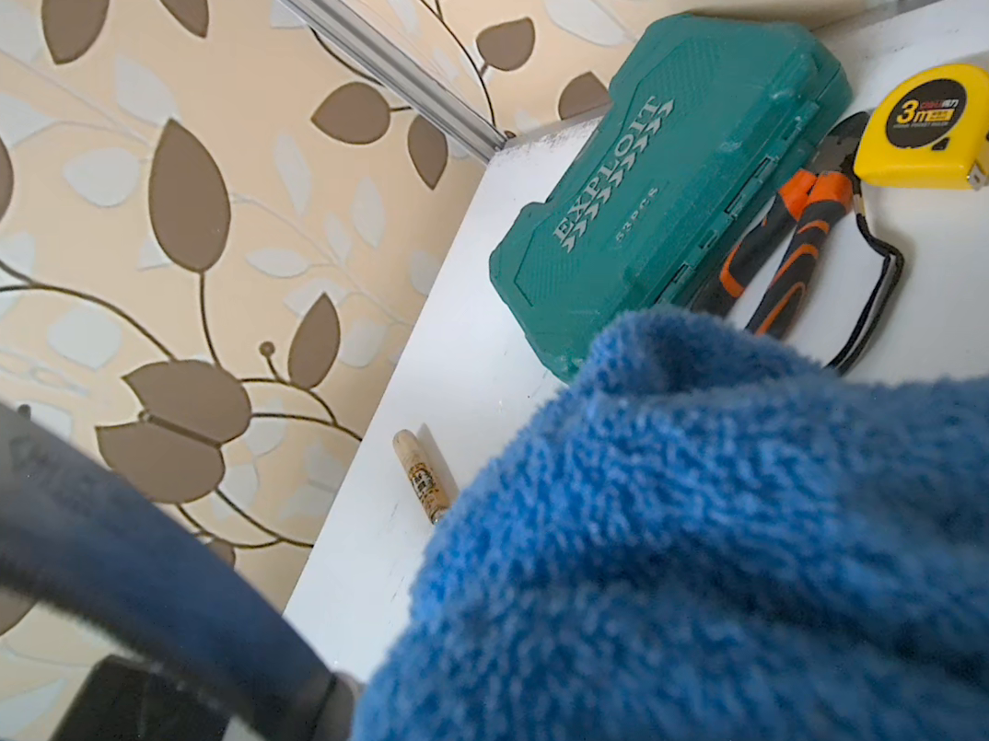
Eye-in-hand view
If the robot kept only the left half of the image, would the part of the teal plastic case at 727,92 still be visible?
no
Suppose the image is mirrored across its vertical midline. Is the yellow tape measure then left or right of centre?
left
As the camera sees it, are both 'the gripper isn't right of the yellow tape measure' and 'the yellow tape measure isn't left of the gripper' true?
yes
